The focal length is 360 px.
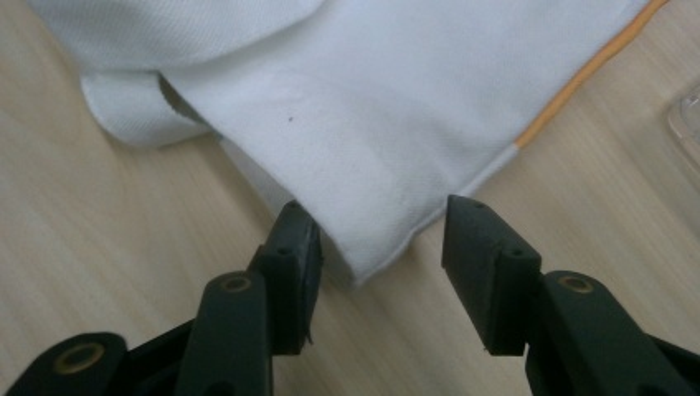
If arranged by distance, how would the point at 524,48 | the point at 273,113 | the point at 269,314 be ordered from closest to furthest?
the point at 269,314
the point at 273,113
the point at 524,48

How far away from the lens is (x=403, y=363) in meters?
0.116

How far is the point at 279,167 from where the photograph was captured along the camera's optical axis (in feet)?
0.322

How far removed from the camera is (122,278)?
4.47 inches

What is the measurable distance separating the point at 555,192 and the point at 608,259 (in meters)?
0.031

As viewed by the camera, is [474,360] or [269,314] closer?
[269,314]

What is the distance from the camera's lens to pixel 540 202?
0.132 metres

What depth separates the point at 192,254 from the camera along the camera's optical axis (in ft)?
0.384

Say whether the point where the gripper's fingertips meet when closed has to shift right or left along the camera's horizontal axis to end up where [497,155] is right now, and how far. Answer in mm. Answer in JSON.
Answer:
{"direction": "right", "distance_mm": 40}

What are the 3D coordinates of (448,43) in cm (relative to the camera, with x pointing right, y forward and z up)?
(3.5, 12.6, 5.4)

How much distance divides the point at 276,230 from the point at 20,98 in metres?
0.111

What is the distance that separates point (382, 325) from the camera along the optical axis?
0.118 metres

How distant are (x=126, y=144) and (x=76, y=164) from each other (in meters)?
0.017

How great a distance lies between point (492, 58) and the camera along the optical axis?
12.5 cm

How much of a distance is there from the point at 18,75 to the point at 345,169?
0.394ft

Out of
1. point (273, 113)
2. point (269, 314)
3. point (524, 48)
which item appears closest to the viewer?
point (269, 314)

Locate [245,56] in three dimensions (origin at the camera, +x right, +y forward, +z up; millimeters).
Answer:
(-31, 108, 43)

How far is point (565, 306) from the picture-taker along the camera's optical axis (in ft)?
0.197

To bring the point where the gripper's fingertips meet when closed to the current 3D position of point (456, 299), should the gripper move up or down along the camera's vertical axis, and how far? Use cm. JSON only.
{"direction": "down", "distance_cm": 2.8}

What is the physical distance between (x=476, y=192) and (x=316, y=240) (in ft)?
0.184

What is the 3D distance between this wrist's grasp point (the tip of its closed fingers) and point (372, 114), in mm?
33

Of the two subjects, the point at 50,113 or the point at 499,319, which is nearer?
the point at 499,319

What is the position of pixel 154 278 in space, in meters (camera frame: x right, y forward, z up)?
(-0.062, 0.114, -0.026)

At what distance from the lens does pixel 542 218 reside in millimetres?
131

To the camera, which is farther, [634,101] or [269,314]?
[634,101]

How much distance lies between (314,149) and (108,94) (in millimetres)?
66

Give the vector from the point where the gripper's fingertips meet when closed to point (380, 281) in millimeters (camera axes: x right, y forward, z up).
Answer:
(2, 9, -22)
